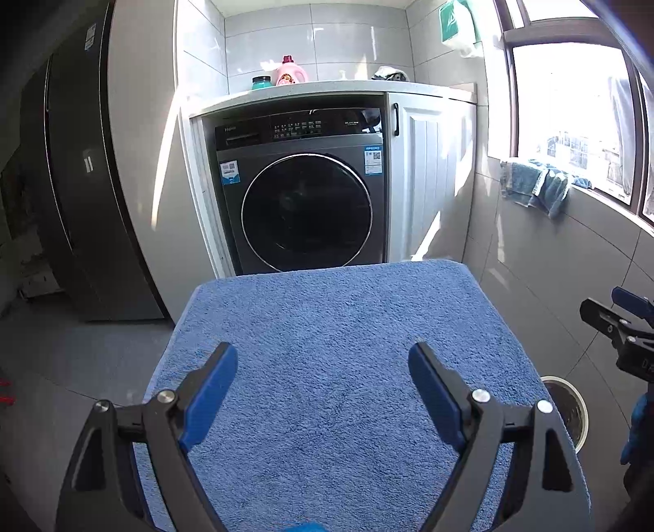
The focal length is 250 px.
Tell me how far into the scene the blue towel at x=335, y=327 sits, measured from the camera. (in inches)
about 15.3 in
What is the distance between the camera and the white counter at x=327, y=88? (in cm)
about 68.4 cm
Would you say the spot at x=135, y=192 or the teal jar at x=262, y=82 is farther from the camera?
the teal jar at x=262, y=82
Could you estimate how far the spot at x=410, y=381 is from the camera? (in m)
about 0.293 m
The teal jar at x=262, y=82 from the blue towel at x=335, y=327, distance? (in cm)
about 133.2 cm
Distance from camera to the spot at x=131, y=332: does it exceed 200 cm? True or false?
false
